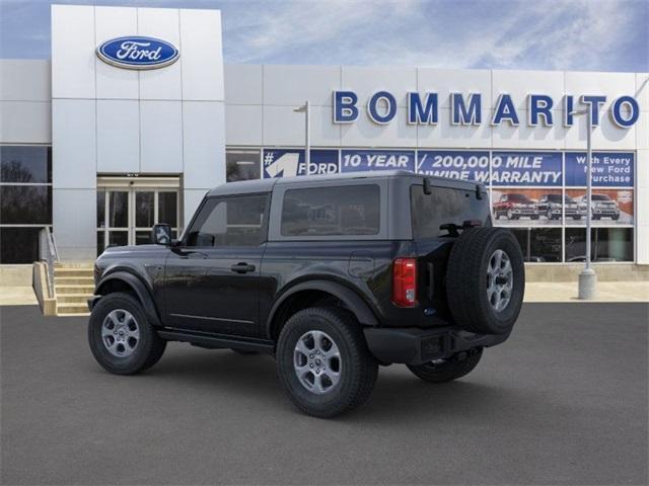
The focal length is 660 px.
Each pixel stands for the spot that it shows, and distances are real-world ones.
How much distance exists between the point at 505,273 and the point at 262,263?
6.93 ft

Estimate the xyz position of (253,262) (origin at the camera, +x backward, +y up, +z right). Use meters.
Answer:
(-5.93, -0.18, -0.65)

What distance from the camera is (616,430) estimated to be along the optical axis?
5016mm

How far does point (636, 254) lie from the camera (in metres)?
20.6

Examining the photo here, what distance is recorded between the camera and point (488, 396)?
6.11 m

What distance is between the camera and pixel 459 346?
533 cm

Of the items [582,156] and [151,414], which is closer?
[151,414]

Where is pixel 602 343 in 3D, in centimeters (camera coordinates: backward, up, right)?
(-936, -144, 397)

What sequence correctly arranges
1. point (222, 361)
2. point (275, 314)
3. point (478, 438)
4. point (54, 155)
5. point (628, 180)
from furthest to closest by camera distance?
point (628, 180)
point (54, 155)
point (222, 361)
point (275, 314)
point (478, 438)

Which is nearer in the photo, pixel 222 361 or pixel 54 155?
pixel 222 361

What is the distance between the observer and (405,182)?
209 inches

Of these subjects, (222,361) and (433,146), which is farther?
(433,146)

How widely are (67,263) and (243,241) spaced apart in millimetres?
12775

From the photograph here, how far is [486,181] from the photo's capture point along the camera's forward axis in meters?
20.1

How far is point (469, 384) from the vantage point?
6.63 meters

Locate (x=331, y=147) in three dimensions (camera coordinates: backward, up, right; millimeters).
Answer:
(-19469, 2846, 196)

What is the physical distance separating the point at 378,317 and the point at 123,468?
2.12m

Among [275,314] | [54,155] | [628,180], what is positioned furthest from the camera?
[628,180]

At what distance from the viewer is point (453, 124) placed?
19.7 m

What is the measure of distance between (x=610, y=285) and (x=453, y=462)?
17099mm

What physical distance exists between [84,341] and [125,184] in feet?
34.7

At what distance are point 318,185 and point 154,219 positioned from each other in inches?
571

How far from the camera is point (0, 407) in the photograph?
5.69m
